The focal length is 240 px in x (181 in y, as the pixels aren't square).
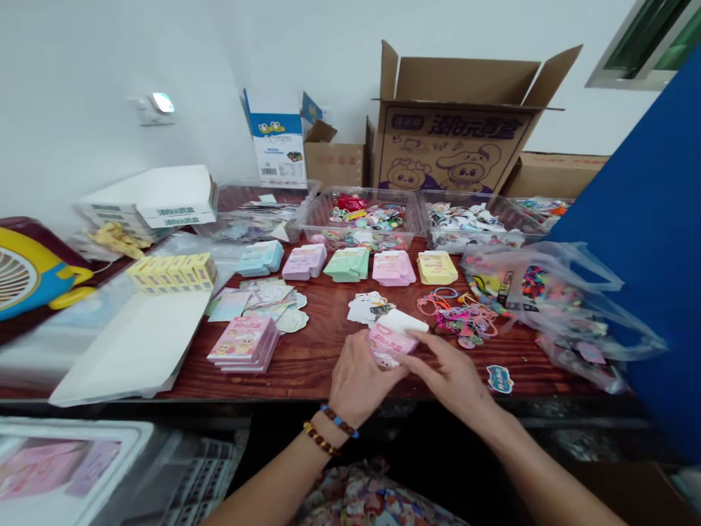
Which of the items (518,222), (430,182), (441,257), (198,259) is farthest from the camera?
(430,182)

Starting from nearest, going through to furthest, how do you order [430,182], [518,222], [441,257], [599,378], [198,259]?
[599,378] → [198,259] → [441,257] → [518,222] → [430,182]

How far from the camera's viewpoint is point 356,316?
1.653ft

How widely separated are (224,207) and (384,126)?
0.707 m

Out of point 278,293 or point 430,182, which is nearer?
point 278,293

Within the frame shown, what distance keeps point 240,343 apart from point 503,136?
1117 millimetres

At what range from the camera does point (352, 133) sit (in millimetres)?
1251

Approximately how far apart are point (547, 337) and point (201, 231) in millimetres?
946

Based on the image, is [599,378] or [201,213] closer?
[599,378]

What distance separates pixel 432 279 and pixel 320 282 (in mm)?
287

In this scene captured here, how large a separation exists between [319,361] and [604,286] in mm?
554

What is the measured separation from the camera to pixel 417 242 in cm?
80.6

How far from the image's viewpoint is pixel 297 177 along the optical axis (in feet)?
3.676

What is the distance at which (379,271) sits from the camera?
1.955ft

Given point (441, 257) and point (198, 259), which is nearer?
point (198, 259)

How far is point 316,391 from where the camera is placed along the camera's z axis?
0.378 meters

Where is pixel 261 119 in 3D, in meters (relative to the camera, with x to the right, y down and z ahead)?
(-0.363, -0.795, 1.010)

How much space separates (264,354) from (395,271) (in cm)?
35.6

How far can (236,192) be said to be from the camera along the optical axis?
96.7 cm

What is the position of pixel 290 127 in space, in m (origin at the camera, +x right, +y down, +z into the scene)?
(-0.249, -0.757, 1.012)

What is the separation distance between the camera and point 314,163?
1.067 meters

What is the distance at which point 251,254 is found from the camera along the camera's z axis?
25.43 inches

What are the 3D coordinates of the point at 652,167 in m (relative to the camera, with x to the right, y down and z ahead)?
(0.562, -0.235, 0.391)
